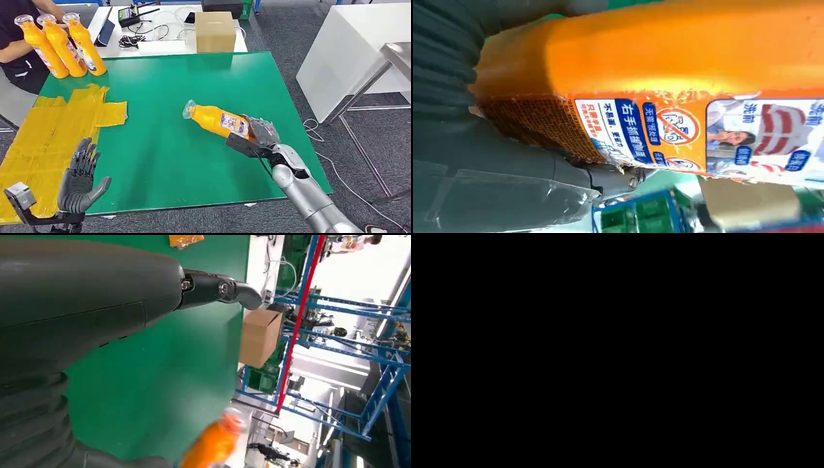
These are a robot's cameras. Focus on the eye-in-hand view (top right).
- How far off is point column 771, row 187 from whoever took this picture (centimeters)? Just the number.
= 55.2
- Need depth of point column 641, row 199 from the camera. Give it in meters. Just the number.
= 2.486
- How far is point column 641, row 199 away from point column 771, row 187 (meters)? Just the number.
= 2.092
